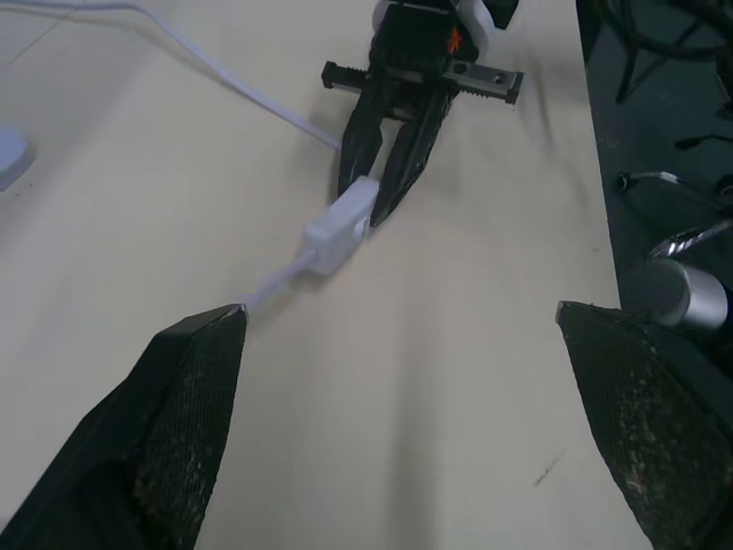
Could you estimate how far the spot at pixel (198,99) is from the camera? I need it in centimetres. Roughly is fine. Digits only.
29
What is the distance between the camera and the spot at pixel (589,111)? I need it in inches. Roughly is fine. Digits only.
13
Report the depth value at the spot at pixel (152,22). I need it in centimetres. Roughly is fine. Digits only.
33
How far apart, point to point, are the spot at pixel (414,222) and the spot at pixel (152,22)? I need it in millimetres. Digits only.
253
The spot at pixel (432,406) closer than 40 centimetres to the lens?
Yep
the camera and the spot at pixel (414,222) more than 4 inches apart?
Yep
